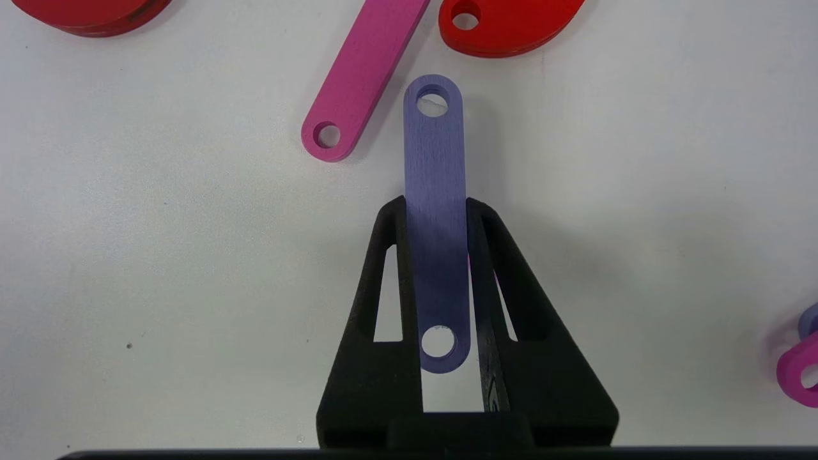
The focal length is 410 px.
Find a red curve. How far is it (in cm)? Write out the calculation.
Location: (511, 25)
Edge pixels: (439, 29), (562, 29)
Size in pixels = 562 - 439 = 123 px
Real size ~ 4.3 cm
Distance = focal length * real size / size in pixels = 410 * 4.3 / 123 = 14.3 cm
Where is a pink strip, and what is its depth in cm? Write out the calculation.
Location: (360, 77)
Edge pixels: (336, 60), (386, 85)
Size in pixels = sqrt((386 - 336)**2 + (85 - 60)**2) = 56 px
Real size ~ 1.9 cm
Distance = focal length * real size / size in pixels = 410 * 1.9 / 56 = 13.9 cm
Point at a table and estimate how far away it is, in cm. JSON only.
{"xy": [160, 255], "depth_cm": 14.6}
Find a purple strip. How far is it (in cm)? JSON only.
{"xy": [434, 191], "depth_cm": 11.8}
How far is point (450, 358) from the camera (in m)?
0.117
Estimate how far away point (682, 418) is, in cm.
14.7
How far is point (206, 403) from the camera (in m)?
0.146
